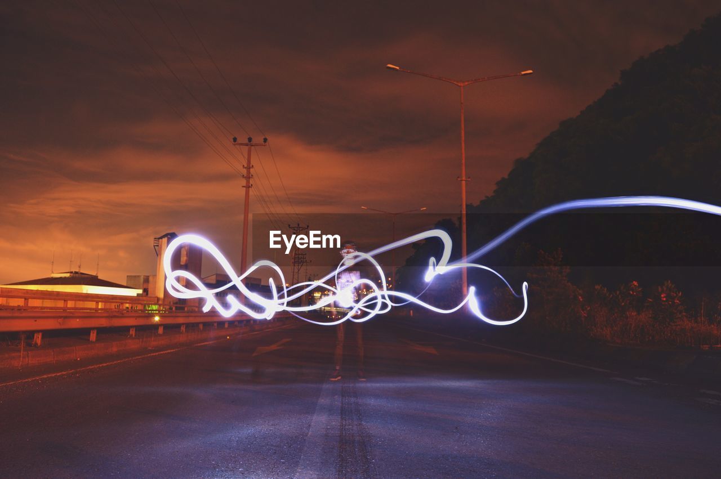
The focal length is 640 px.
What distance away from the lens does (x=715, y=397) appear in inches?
418

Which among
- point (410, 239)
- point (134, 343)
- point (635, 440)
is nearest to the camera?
point (635, 440)

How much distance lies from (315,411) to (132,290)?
6641 cm

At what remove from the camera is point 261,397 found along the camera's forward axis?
33.4ft

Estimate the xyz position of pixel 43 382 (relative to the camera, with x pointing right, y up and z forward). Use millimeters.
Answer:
(-5626, -2536, 11258)

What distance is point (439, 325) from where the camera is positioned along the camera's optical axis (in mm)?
44844

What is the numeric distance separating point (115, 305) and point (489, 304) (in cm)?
2506

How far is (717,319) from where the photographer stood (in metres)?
20.1

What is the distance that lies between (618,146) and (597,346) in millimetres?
25485

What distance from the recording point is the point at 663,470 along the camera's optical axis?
593 cm

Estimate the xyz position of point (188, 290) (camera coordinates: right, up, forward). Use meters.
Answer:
(-6.67, -1.99, 24.61)

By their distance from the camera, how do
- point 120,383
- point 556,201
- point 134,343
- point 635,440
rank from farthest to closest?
point 556,201
point 134,343
point 120,383
point 635,440

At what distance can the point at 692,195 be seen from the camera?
110 feet

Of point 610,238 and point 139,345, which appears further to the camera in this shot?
point 610,238

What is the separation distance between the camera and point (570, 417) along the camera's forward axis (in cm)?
872

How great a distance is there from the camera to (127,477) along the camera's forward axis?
555cm

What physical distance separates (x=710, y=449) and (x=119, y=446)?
247 inches

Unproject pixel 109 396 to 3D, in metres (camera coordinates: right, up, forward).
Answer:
(-3.90, -2.44, 9.86)

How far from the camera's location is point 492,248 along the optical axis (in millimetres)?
65562

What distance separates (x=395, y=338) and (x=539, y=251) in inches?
323

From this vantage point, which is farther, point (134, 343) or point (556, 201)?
point (556, 201)

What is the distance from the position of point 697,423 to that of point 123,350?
15594 mm
